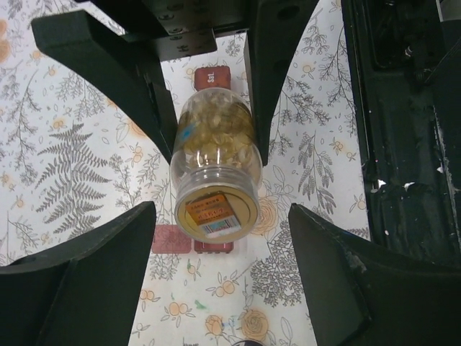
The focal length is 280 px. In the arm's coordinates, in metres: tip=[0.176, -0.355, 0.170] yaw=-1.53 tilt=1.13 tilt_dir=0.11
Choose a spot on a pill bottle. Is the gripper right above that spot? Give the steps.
Pill bottle: pixel (217, 165)
Going straight down, the gripper lands at: (222, 209)
Offset right in the image: about 0.002 m
Offset up in the image: about 0.017 m
Image right, in the arm's axes = (cos(yaw), sin(yaw)) = (cos(-1.53), sin(-1.53)) = (0.041, -0.999)
Image up, in the arm's axes = (-sin(yaw), cos(yaw)) = (0.999, 0.041)
Move = offset right * image right + offset up * image up = 0.002 * (0.041, -0.999) + 0.017 * (0.999, 0.041) = (0.017, -0.001) m
New position = tip + move = (0.176, -0.355) + (0.017, -0.001) = (0.193, -0.356) m
Distance to move = sqrt(0.017^2 + (-0.001)^2) = 0.017 m
Lined up (within 0.02 m)? 0.017 < 0.02, so yes
